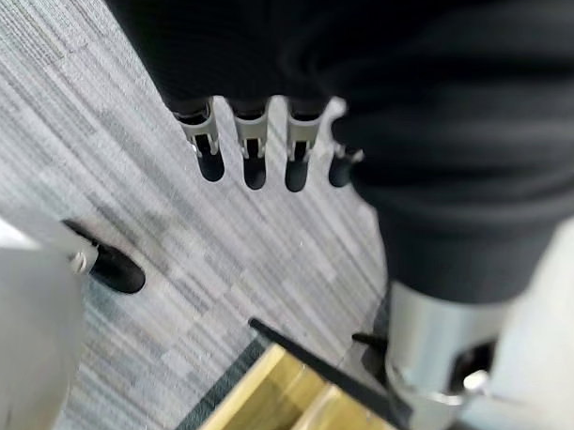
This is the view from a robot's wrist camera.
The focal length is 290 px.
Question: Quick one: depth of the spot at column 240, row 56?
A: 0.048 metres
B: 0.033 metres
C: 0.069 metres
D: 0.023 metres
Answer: C: 0.069 metres

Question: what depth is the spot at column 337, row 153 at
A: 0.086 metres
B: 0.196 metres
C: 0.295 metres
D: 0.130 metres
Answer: D: 0.130 metres

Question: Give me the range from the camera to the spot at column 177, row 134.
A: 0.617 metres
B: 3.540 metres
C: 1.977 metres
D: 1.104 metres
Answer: A: 0.617 metres

